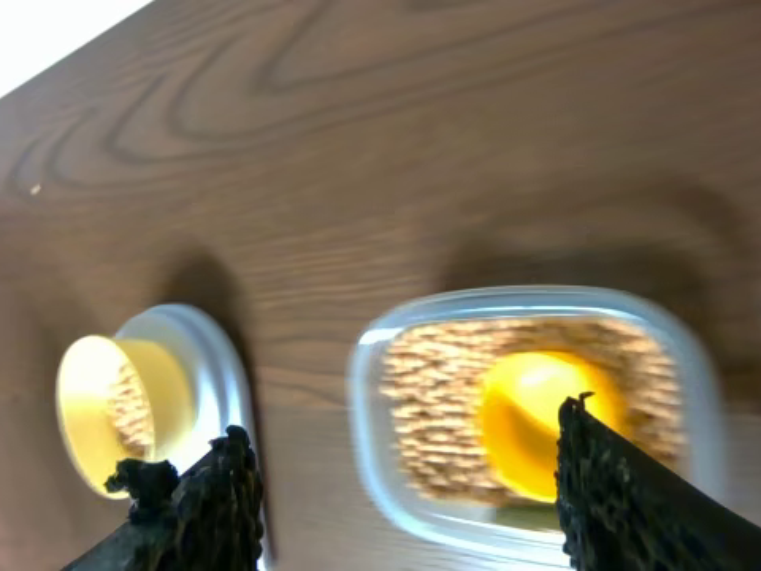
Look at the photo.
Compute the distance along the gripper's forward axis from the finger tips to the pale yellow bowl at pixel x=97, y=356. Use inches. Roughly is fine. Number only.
10

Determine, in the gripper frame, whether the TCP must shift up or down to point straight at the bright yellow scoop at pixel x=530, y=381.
down

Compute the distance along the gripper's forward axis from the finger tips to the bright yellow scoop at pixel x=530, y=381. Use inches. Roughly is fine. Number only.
5

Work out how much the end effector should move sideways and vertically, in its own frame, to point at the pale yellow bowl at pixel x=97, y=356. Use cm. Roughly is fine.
left by 23, down by 14

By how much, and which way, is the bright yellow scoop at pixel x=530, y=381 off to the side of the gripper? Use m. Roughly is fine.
right by 0.06

